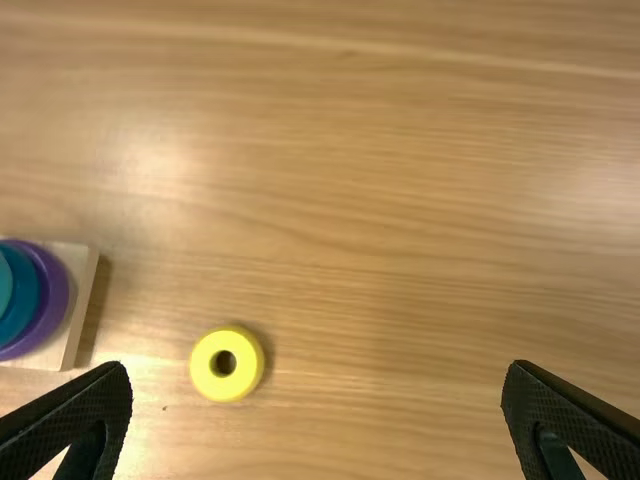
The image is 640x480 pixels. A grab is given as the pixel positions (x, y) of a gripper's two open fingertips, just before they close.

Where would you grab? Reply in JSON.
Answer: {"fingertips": [[215, 313], [245, 413]]}

